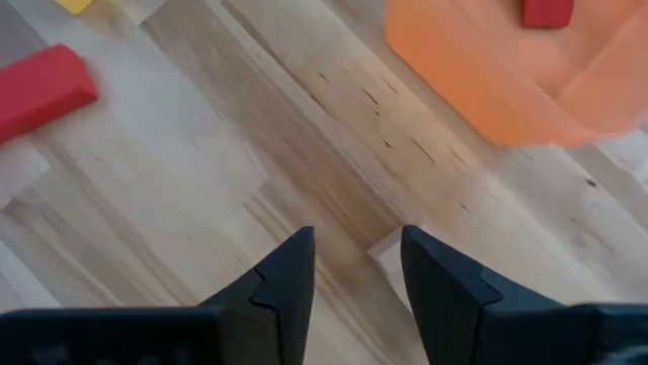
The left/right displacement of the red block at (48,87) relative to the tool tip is 16.0 cm left.
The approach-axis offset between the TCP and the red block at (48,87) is 8.3 cm.
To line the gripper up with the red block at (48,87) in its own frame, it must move 4.3 cm up.
